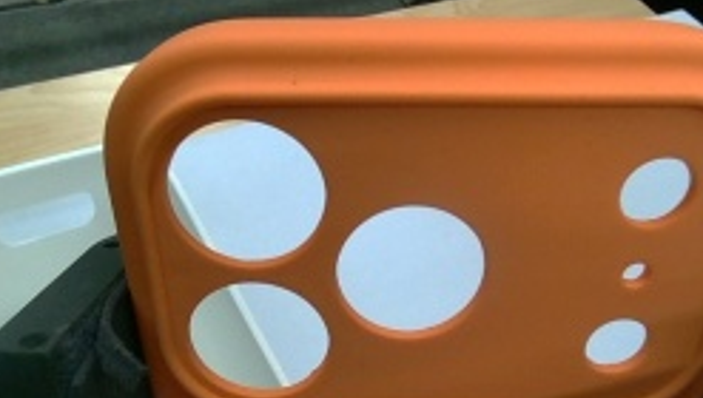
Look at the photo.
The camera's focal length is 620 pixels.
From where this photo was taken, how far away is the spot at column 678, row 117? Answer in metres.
0.063 m
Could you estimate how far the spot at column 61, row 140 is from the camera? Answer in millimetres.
399 mm
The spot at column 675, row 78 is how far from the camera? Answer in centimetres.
6.2 cm
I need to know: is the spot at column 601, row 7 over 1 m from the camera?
no
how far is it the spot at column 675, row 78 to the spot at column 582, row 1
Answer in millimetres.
644 mm
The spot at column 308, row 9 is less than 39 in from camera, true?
no
